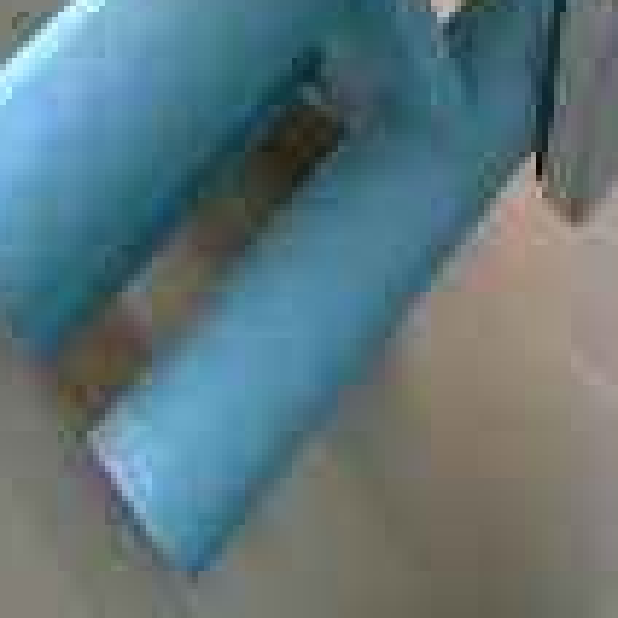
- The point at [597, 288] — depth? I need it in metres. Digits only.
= 0.323
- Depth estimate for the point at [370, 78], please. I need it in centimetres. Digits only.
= 12.5
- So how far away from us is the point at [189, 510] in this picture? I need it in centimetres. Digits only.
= 11.3
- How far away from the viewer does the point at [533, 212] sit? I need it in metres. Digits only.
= 0.341
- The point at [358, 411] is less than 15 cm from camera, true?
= nope
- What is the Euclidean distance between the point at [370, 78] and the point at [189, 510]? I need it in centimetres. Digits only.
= 4.9
